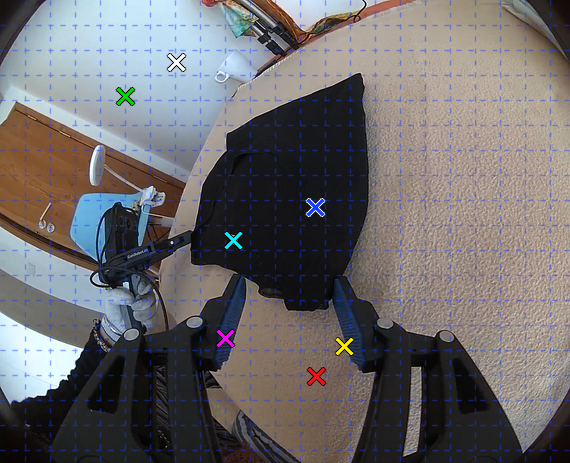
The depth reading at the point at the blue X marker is 5.9 in.
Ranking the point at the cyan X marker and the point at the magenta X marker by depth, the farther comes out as the point at the cyan X marker.
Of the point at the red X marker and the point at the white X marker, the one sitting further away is the point at the white X marker.
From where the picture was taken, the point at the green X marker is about 28.5 in away.
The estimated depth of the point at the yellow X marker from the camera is 4.5 in.
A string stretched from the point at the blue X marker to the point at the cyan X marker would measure 3.7 in.
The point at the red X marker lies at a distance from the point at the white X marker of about 33.7 in.
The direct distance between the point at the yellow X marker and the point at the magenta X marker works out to 3.0 in.
